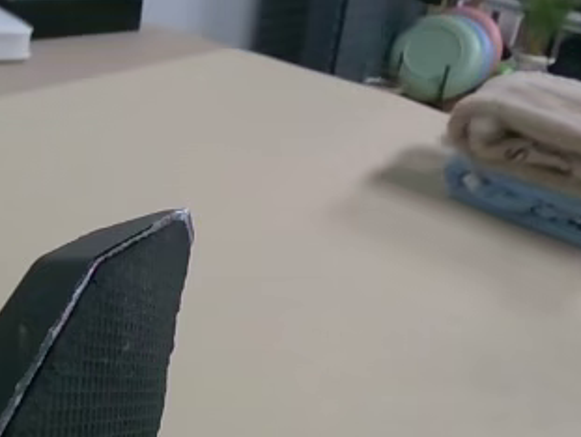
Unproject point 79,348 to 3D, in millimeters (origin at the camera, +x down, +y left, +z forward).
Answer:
(12, 20, 73)

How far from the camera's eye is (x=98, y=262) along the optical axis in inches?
3.12

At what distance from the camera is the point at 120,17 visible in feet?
2.464

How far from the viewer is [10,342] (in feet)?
0.227

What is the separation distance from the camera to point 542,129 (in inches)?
17.96

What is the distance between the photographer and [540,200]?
0.472 m

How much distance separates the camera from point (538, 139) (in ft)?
1.505

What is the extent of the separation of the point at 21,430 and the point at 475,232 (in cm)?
41.1

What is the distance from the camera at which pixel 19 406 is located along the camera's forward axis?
0.209ft

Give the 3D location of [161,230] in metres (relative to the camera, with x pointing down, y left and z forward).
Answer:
(0.001, 0.016, 0.096)

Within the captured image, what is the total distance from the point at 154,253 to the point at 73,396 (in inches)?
0.98

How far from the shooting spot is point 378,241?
412 mm
